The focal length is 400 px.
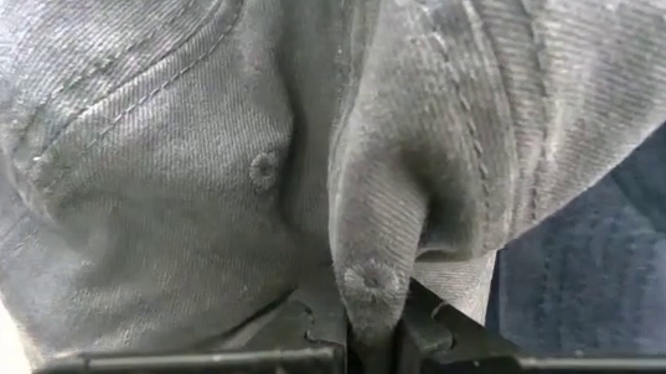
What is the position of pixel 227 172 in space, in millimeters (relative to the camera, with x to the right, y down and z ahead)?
(-23, -3, 86)

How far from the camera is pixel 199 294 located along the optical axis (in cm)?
9.6

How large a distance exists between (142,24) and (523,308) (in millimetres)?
144

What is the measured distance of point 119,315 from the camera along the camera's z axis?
9.6 centimetres

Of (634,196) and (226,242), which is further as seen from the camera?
(634,196)

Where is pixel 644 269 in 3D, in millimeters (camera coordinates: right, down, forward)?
(92, 24, 119)

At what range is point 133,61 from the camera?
0.08 metres

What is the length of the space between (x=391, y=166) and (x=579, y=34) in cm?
3.6

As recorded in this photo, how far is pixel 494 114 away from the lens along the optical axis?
66 mm

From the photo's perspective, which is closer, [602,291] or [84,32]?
[84,32]

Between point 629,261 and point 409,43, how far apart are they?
0.344 ft

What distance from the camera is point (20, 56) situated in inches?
3.19

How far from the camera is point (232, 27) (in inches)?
3.33

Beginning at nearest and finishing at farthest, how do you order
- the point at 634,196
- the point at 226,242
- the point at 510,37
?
the point at 510,37 < the point at 226,242 < the point at 634,196

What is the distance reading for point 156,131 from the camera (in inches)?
3.27

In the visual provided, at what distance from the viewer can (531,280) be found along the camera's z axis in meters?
0.14

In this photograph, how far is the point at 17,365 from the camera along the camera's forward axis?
0.31m

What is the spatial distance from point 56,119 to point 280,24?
5.0 centimetres

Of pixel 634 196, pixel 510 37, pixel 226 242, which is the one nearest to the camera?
pixel 510 37

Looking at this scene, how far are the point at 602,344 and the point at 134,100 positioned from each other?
0.15 metres

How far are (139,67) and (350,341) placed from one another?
6.9 centimetres

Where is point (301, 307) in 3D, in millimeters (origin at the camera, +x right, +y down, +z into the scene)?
(-6, 22, 73)
